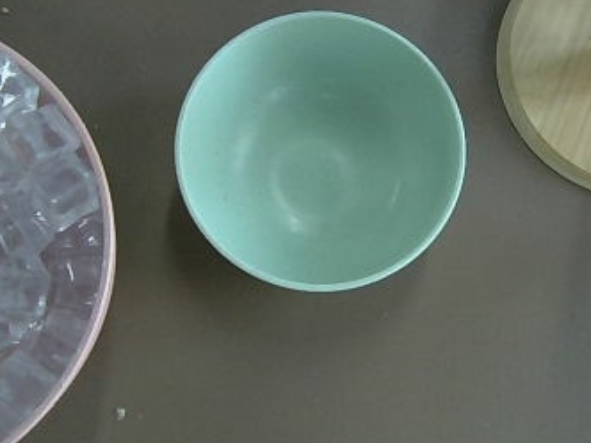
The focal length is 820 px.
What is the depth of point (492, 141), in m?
0.449
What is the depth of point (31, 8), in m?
0.442
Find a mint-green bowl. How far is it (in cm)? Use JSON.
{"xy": [323, 144], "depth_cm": 42.9}
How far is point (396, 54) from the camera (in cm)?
39.9
